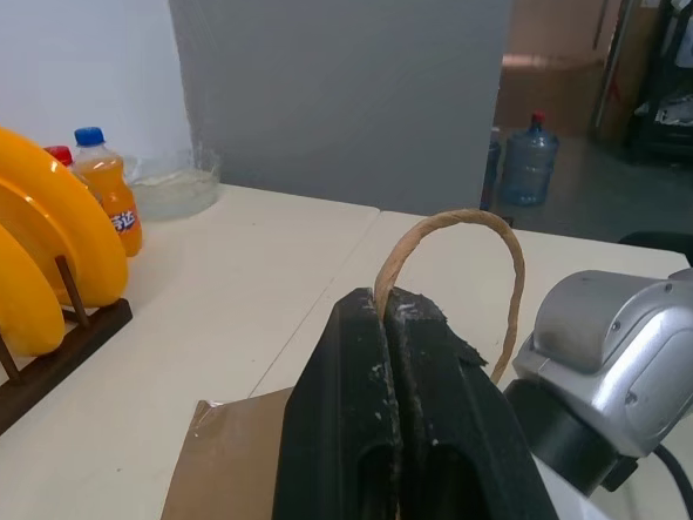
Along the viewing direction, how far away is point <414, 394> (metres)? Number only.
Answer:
0.063
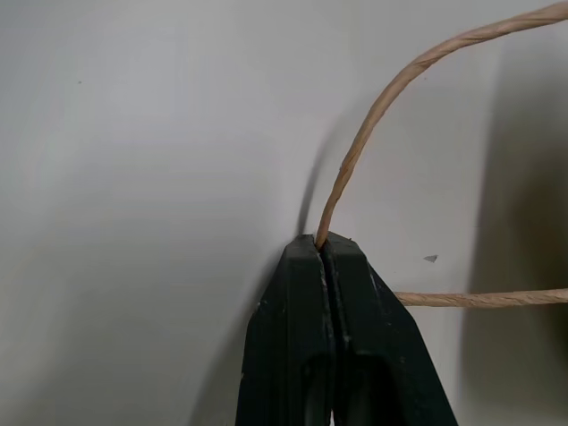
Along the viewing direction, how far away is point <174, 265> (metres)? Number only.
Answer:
0.088
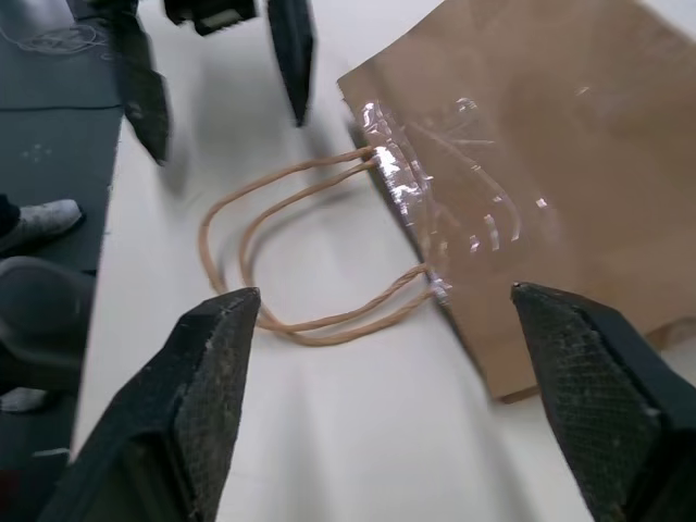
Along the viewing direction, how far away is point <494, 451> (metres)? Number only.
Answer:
0.161
